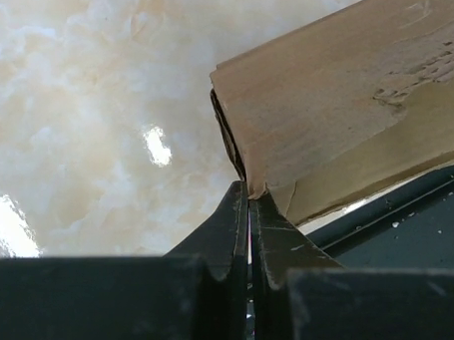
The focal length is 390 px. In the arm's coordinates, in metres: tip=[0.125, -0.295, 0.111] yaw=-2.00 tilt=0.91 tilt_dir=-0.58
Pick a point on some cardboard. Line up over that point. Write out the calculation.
Cardboard: pixel (389, 73)
Spot straight below the gripper: (223, 176)
Error right in the picture ≈ 0.038 m
Error up in the picture ≈ 0.038 m
Picture right, in the arm's axes = (cos(yaw), sin(yaw)) = (cos(-2.00), sin(-2.00)) = (-0.416, -0.909)
Picture up, in the arm's axes = (-sin(yaw), cos(yaw)) = (0.909, -0.416)
Move = error right × picture right + error up × picture up = 0.038 × (-0.416, -0.909) + 0.038 × (0.909, -0.416) = (0.019, -0.050) m
Target = tip + move = (0.125, -0.295) + (0.019, -0.050) = (0.144, -0.345) m
Length of the move = √(0.019² + (-0.050)²) = 0.053 m
Lined up before moving (within 0.02 m)? 0.053 ≥ 0.02, so no
